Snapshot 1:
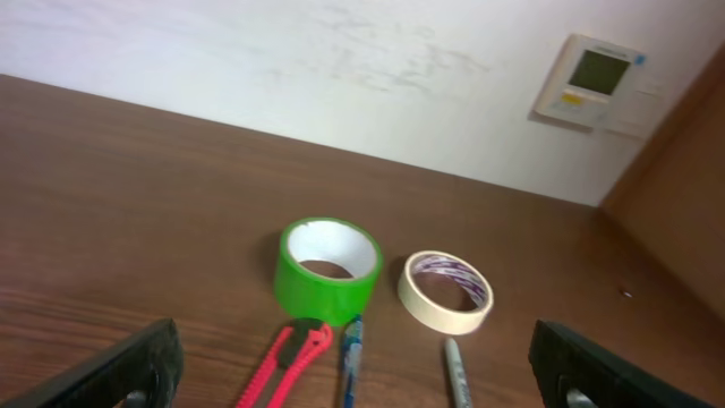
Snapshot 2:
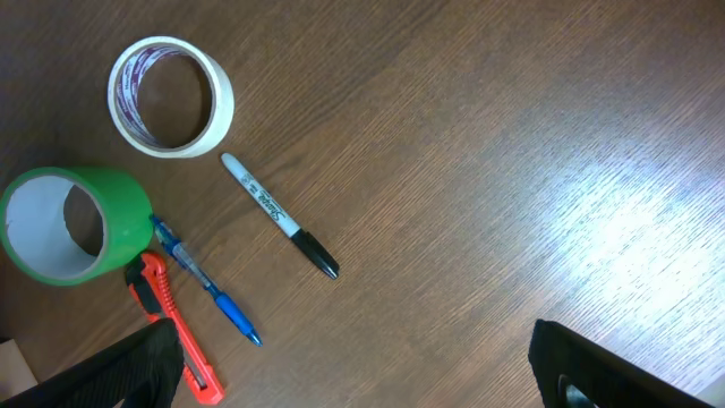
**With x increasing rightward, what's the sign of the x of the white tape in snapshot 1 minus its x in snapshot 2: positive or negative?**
positive

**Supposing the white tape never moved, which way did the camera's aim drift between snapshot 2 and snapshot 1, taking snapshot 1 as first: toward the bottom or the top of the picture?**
the bottom

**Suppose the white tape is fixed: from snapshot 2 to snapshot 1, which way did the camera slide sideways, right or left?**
left

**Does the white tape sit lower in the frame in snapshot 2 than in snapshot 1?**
no

